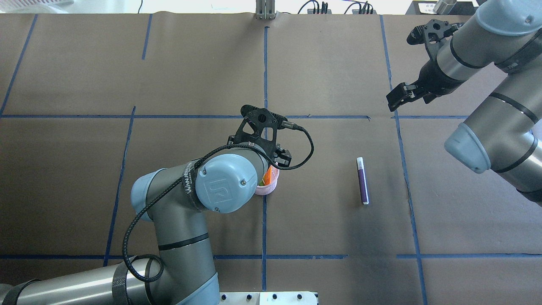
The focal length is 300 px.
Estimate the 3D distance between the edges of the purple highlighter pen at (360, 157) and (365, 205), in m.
0.135
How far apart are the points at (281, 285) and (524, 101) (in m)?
0.610
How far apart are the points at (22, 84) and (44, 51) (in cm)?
13.4
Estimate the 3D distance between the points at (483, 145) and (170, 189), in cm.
46.8
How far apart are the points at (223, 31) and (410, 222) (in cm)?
83.4
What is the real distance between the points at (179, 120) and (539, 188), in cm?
82.7
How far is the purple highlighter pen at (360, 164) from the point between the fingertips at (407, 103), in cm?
21.3
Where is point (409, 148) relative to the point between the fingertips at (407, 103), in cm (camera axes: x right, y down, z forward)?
7.5, 10.3, 15.6
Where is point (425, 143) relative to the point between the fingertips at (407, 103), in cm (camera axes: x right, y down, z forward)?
12.5, 8.9, 16.2
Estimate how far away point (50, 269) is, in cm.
73.8
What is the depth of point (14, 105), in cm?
89.7
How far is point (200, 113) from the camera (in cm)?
89.9
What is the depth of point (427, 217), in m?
0.794
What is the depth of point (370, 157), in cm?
85.7
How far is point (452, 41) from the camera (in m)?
0.493
